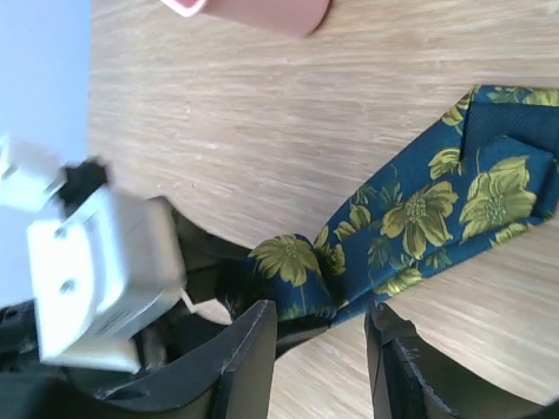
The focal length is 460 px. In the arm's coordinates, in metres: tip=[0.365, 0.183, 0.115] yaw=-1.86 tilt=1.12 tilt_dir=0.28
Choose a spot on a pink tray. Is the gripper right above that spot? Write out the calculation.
Pink tray: at (281, 4)
Where the gripper would land: (482, 295)
Offset right in the picture ≈ -0.102 m
Offset up in the picture ≈ 0.162 m
Picture right, in the arm's axes = (cos(yaw), sin(yaw)) = (cos(-1.86), sin(-1.86)) = (-0.285, -0.958)
Picture up, in the arm's axes = (-sin(yaw), cos(yaw)) = (0.958, -0.285)
Move = offset right * picture right + offset up * picture up = -0.102 * (-0.285, -0.958) + 0.162 * (0.958, -0.285) = (0.184, 0.052) m
New position = tip + move = (0.365, 0.183) + (0.184, 0.052) = (0.549, 0.235) m
Distance to move = sqrt(0.184^2 + 0.052^2) = 0.191 m
Lined up (within 0.02 m)? 0.191 >= 0.02, so no
